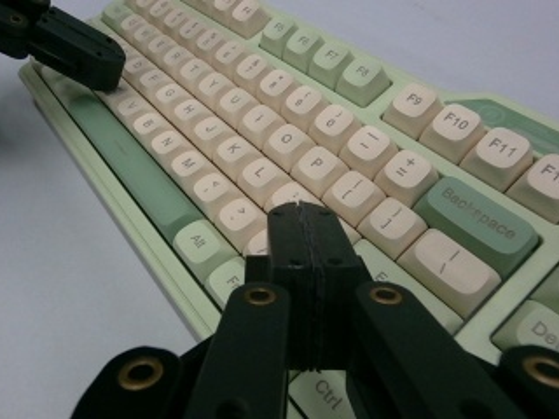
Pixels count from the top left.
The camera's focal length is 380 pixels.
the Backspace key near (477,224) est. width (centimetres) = 1.8
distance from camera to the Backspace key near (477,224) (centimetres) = 12.3
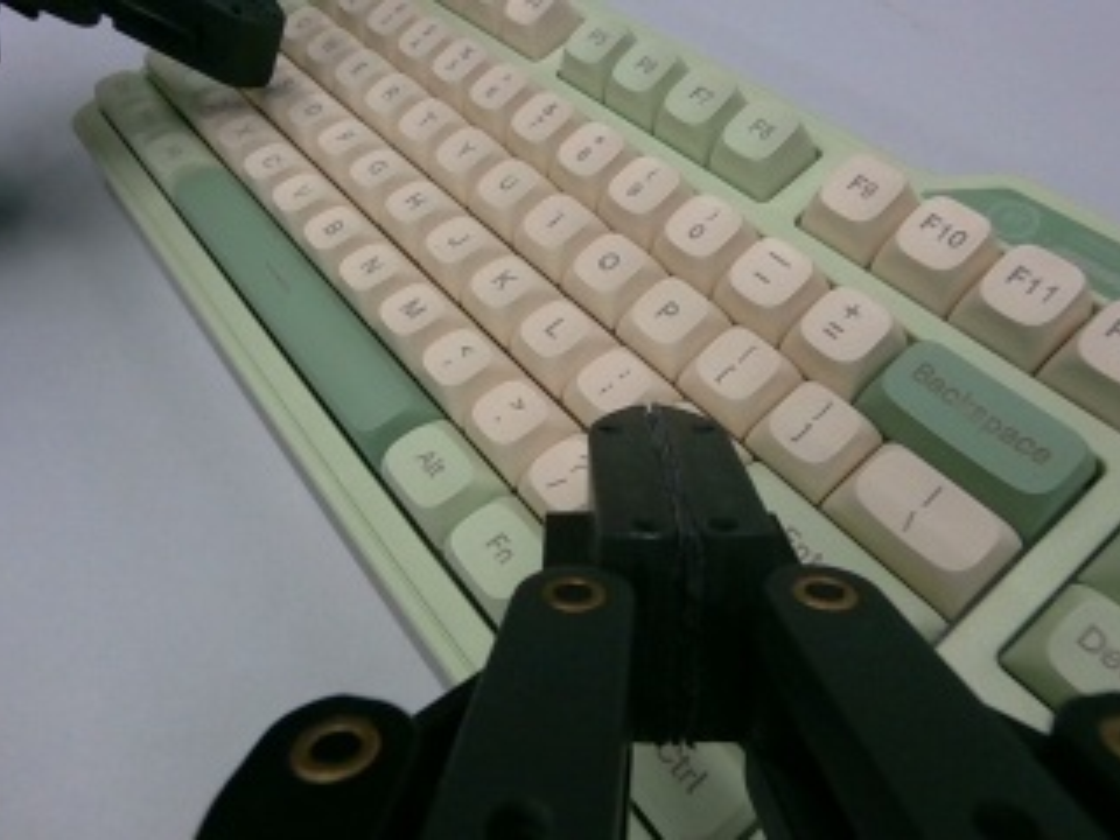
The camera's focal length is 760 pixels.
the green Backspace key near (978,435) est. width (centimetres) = 1.7
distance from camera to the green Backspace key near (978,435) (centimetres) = 12.6
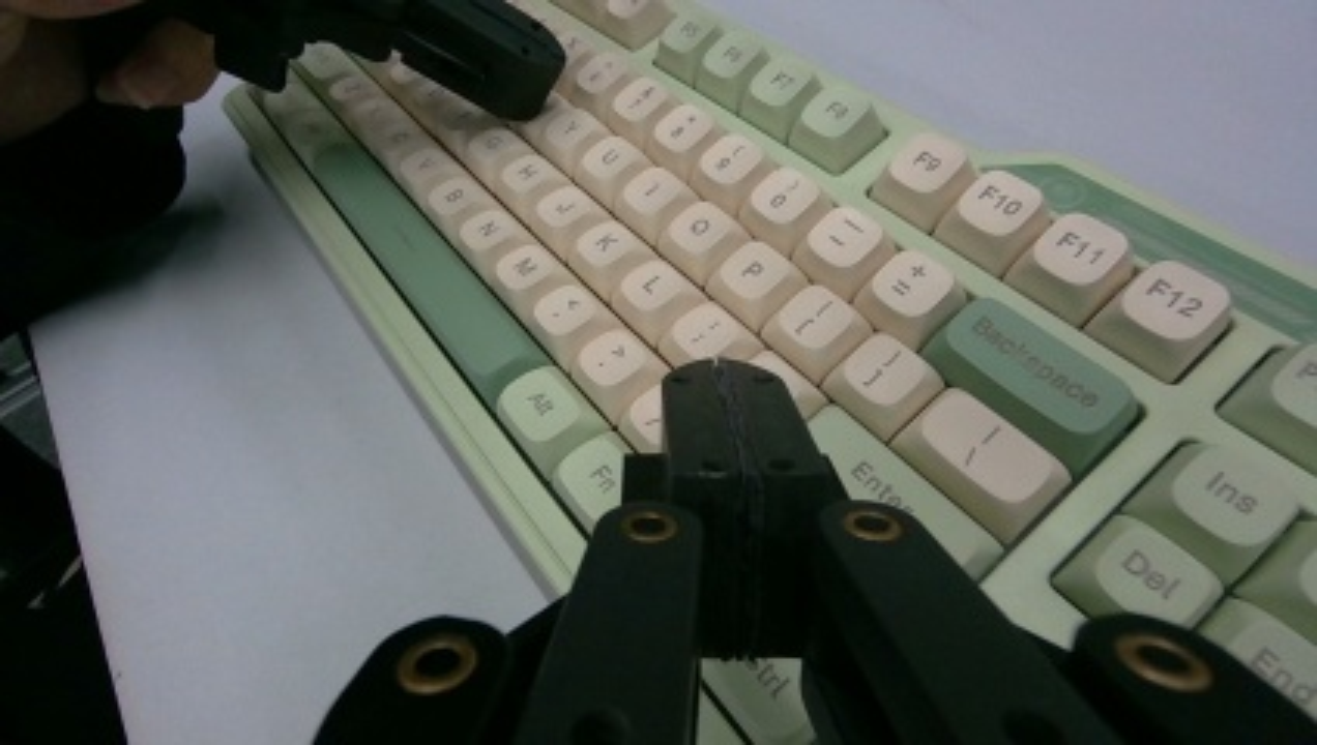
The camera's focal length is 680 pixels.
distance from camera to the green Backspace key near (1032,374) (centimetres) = 12.6
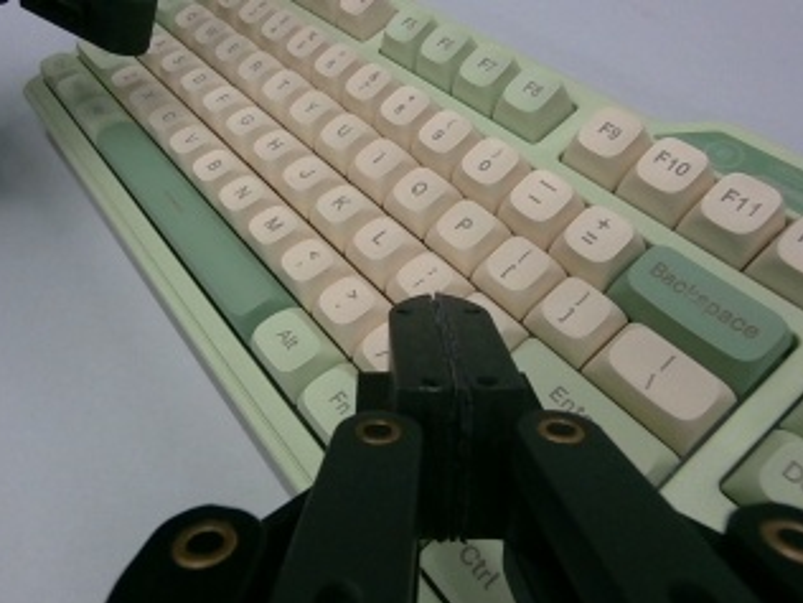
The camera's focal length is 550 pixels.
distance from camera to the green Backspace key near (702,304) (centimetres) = 12.2
